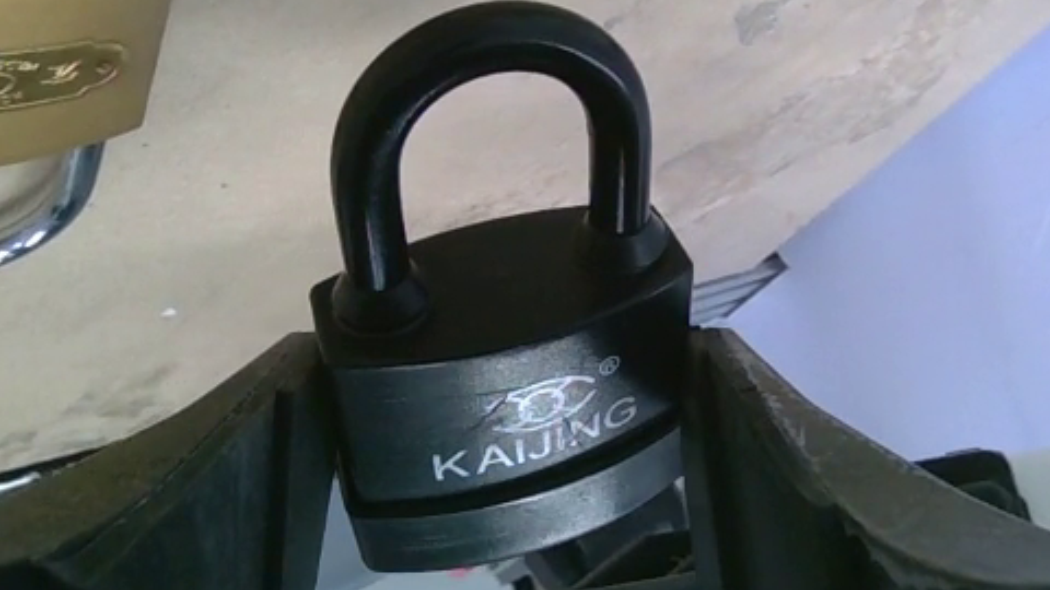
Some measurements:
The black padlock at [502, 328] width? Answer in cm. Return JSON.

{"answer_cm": 5.2}

